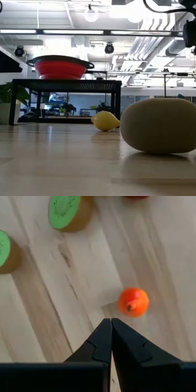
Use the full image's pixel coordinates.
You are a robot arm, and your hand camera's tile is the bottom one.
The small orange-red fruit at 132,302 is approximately 3cm in width.
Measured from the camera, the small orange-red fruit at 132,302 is 17cm away.
